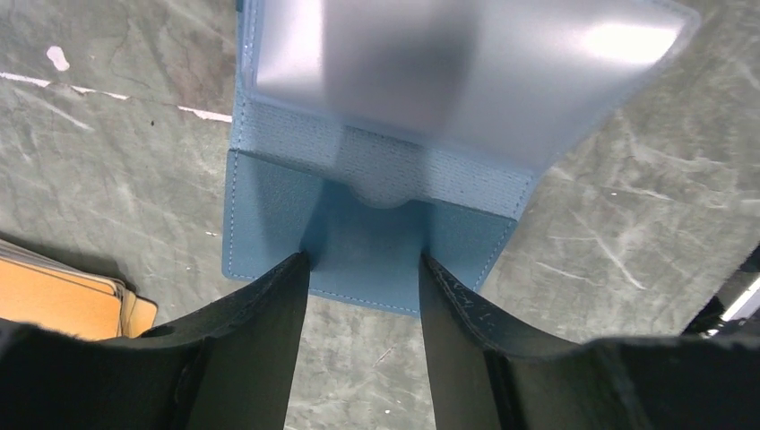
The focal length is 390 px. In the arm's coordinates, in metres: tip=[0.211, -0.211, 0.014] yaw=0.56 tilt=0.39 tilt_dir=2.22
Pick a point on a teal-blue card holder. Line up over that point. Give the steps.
Teal-blue card holder: at (376, 224)
Where the gripper would land: (363, 258)
Offset right in the image ≈ 0.005 m
Offset up in the image ≈ 0.016 m
Image right, in the arm's axes = (cos(yaw), sin(yaw)) = (cos(0.56), sin(0.56)) = (0.847, 0.531)
Image up, in the arm's axes = (-sin(yaw), cos(yaw)) = (-0.531, 0.847)
Move = offset right × image right + offset up × image up = 0.005 × (0.847, 0.531) + 0.016 × (-0.531, 0.847) = (-0.004, 0.016) m
Goal = tip + move = (0.211, -0.211) + (-0.004, 0.016) = (0.207, -0.195) m
Length of the move = √((-0.004)² + 0.016²) = 0.016 m
Lined up before the move (within 0.02 m)? 0.016 < 0.02, so yes
